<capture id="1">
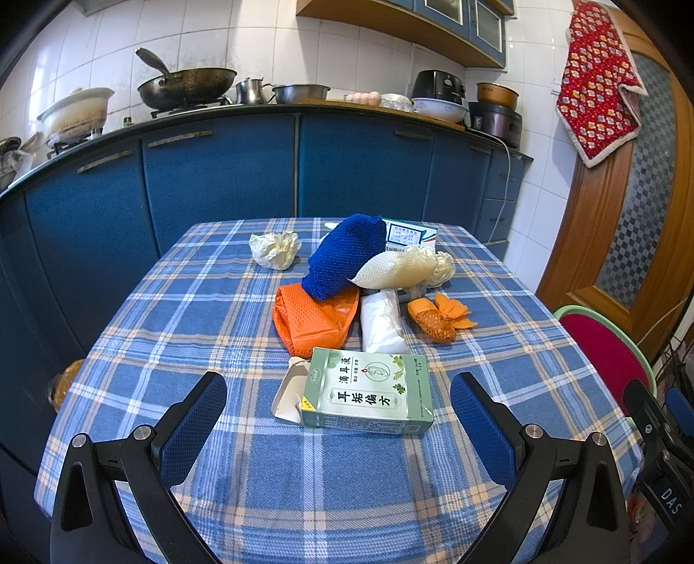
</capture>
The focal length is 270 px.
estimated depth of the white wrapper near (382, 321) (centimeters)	22.2
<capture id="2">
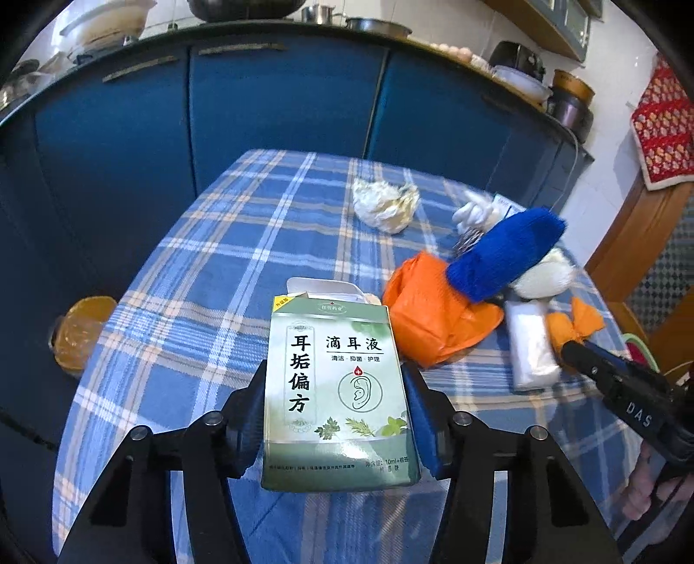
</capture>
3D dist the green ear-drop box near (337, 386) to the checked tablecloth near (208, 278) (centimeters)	13.8
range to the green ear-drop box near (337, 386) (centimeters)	9.9
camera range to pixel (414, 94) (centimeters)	45.5
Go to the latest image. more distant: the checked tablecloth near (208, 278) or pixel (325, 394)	checked tablecloth near (208, 278)
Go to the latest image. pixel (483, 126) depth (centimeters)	55.4
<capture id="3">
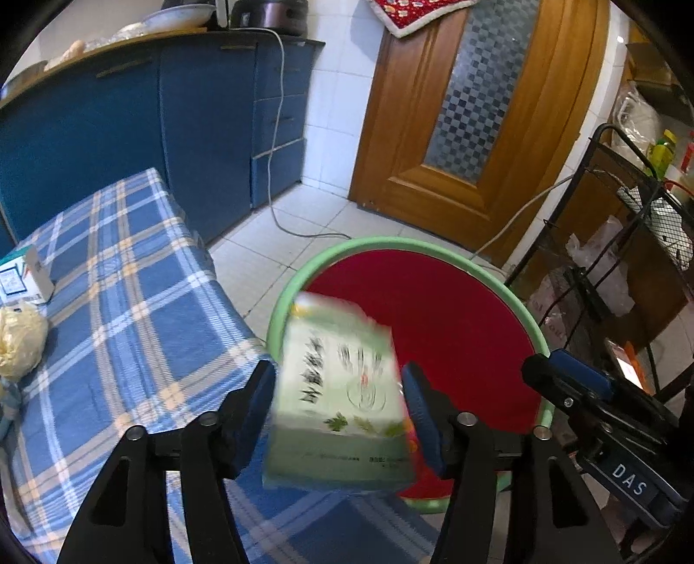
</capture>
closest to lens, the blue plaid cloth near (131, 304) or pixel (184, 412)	pixel (184, 412)
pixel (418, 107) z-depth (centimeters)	81.9
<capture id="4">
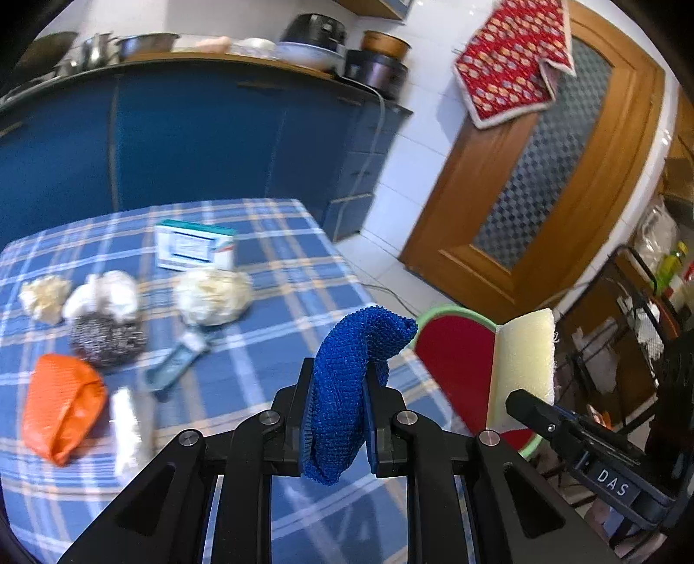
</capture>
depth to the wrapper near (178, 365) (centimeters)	17.8
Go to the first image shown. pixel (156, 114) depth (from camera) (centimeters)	53.0
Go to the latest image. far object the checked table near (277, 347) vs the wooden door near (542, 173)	wooden door
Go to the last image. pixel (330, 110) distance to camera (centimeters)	73.6
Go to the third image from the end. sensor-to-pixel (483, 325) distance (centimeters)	16.4
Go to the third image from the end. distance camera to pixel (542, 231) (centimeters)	13.5
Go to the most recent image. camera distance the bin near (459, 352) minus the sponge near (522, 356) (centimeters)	27.2
